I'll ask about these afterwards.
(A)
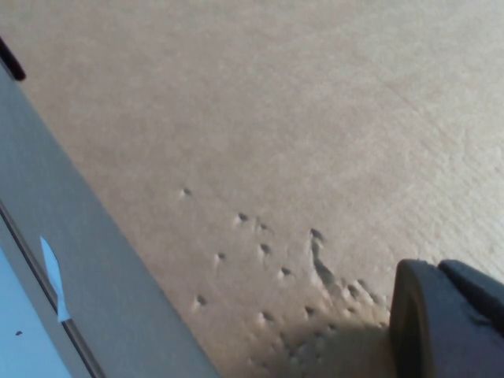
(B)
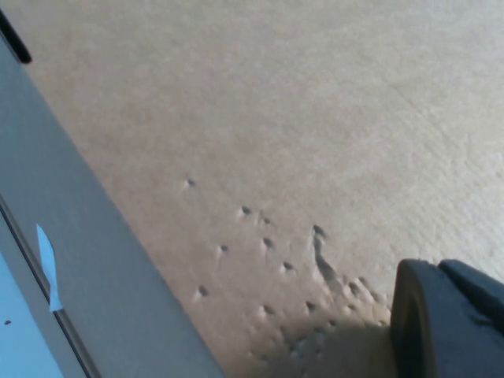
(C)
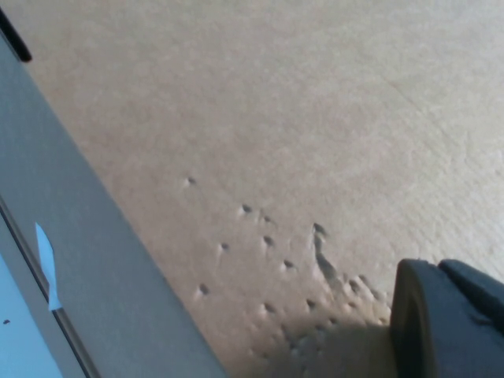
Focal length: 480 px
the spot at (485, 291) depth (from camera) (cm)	10
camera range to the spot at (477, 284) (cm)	10
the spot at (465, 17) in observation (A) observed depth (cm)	25
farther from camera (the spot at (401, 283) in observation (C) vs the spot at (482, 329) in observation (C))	spot at (401, 283) in observation (C)
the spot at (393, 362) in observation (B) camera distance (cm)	11
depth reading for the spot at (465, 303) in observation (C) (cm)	9
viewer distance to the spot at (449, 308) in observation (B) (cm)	9
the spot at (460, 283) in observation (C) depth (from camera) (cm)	10
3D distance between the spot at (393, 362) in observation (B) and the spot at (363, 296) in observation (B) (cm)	2
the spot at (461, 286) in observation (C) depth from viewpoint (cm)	10
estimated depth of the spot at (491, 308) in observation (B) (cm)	9
